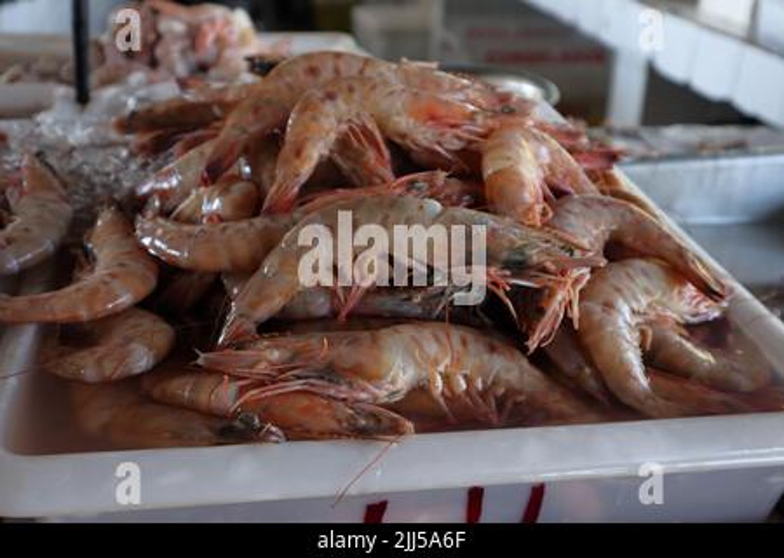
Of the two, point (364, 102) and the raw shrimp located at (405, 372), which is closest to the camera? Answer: raw shrimp located at (405, 372)
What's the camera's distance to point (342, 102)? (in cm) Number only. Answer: 63.6
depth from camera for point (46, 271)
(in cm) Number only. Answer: 65.2
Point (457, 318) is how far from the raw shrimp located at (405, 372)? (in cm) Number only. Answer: 4.9
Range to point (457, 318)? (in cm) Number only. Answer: 58.6
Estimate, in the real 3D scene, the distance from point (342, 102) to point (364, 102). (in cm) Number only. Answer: 1.1
